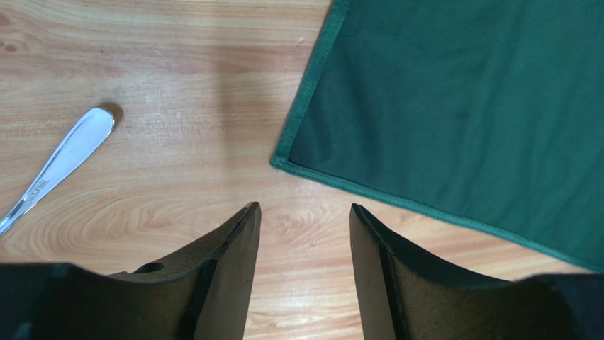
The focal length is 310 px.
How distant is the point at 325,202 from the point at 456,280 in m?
0.143

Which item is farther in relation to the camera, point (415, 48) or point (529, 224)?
point (529, 224)

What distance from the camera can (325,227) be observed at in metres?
0.211

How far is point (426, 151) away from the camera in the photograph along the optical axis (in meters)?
0.206

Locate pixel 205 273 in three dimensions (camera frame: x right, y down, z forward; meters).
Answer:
(-0.023, 0.023, 0.070)

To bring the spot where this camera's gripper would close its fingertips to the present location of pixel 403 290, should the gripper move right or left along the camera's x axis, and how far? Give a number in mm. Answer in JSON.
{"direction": "right", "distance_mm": 23}

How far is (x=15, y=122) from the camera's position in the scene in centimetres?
14.6

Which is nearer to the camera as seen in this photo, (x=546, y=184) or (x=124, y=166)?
(x=124, y=166)

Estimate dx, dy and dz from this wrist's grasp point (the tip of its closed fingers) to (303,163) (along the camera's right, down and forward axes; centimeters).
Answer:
(-0.1, -2.4, 3.9)

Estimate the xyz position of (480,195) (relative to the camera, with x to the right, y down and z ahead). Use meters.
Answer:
(0.132, 0.017, 0.232)

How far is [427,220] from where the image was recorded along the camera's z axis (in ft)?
0.760

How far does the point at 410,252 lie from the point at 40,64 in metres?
0.177

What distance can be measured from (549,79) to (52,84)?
295 mm

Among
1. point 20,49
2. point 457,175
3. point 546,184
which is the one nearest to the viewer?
point 20,49

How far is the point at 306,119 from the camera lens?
0.179 metres

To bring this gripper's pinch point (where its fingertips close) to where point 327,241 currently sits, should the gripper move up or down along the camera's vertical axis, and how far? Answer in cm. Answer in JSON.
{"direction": "down", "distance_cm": 3.0}

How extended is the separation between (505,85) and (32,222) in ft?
0.973

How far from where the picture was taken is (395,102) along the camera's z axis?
0.188m

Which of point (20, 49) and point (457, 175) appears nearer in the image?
point (20, 49)

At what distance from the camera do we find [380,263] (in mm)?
87

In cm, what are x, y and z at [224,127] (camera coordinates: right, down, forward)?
(-4.6, -2.5, 17.0)

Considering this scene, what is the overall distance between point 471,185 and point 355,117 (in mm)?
111

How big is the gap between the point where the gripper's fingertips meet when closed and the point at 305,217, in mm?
56

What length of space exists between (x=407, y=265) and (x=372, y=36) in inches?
5.35

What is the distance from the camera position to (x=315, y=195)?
20.0 centimetres

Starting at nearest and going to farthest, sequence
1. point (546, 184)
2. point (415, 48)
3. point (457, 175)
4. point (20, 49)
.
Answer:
point (20, 49) → point (415, 48) → point (457, 175) → point (546, 184)

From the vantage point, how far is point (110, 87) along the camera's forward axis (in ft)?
0.491
